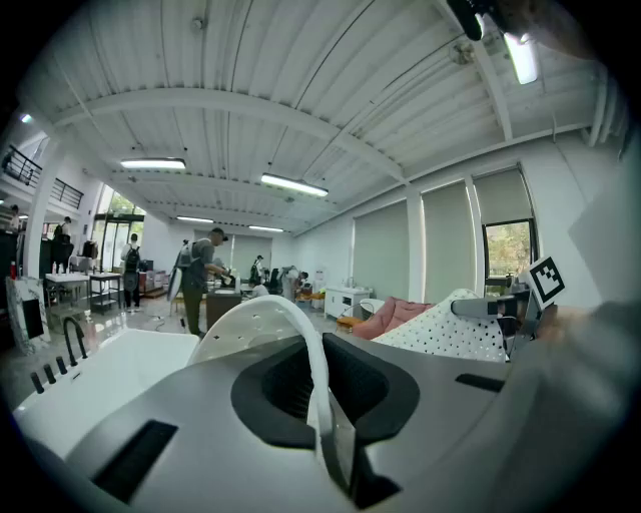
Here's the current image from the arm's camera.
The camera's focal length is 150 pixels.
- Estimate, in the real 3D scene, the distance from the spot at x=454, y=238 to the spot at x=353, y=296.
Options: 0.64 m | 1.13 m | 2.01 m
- 2.01 m
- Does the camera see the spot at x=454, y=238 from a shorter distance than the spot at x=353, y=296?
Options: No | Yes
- Yes
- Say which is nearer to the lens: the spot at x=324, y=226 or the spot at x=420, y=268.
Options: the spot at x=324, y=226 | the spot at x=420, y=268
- the spot at x=420, y=268
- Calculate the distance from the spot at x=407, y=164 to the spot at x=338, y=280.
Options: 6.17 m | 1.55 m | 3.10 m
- 3.10 m
